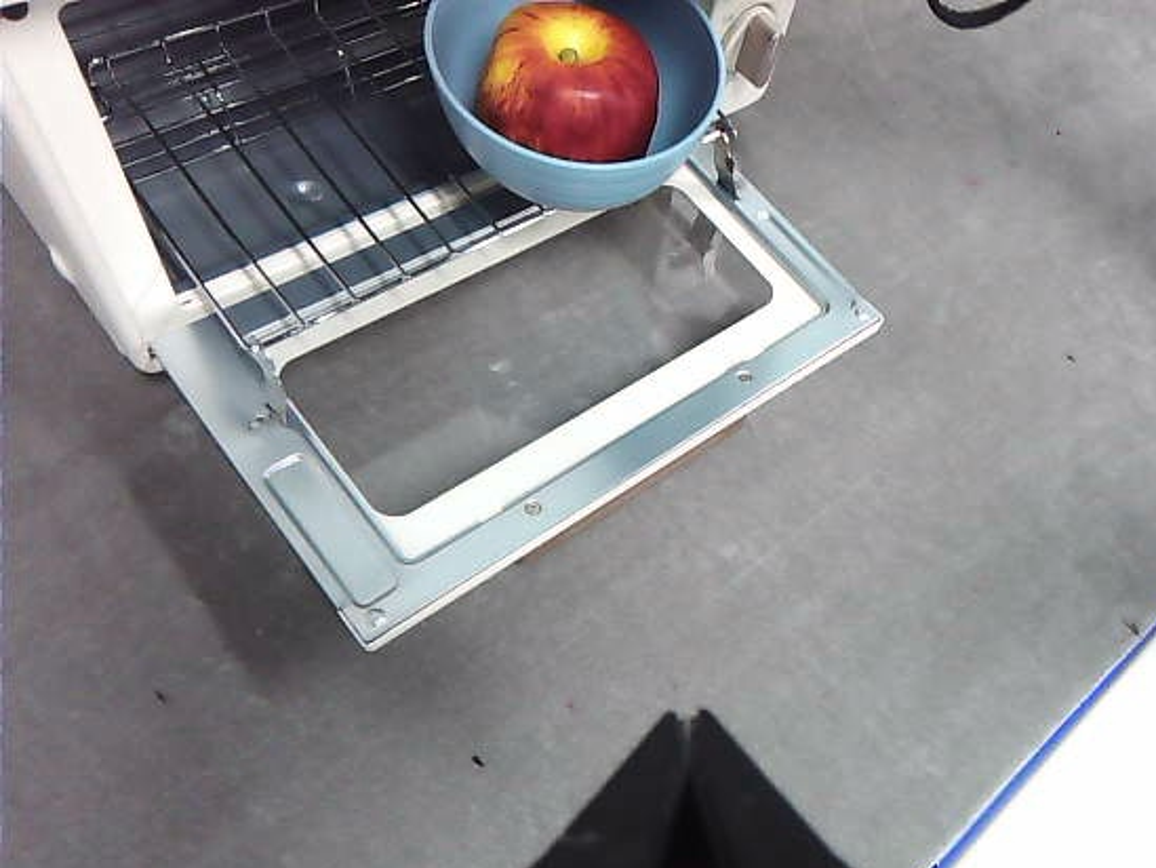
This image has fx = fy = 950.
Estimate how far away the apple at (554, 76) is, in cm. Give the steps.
Physical size ≈ 7.5 cm
Edges: (488, 60), (658, 102)
Size in pixels = √((658 − 488)² + (102 − 60)²) = 175 px
Depth = focal length × physical size / size in pixels = 950 × 7.5 / 175 = 40.7 cm
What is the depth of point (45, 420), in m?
0.416
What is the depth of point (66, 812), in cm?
35.2
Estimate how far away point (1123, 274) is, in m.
0.595
